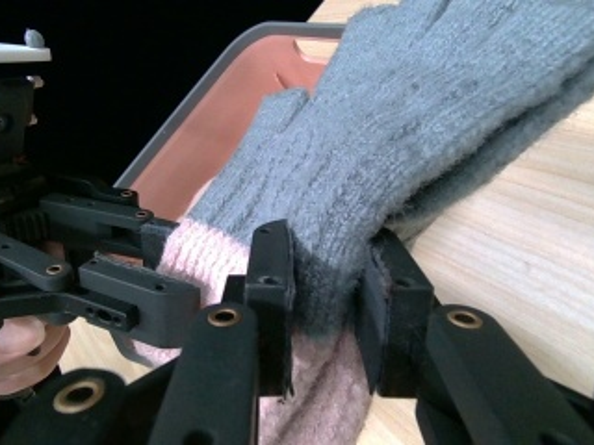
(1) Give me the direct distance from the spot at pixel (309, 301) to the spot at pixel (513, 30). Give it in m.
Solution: Measured in 3D, the distance from the spot at pixel (309, 301) to the spot at pixel (513, 30) is 0.073m.
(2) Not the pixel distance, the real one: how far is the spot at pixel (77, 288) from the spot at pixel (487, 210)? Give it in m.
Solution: As the crow flies, the spot at pixel (77, 288) to the spot at pixel (487, 210) is 0.239m.
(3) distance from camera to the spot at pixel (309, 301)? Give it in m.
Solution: From the lens, the spot at pixel (309, 301) is about 0.091m away.
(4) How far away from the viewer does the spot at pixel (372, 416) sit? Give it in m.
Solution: The picture puts the spot at pixel (372, 416) at a depth of 0.238m.
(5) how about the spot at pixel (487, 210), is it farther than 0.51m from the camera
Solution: no
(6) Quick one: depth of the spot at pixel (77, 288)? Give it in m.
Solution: The spot at pixel (77, 288) has a depth from the camera of 0.133m.
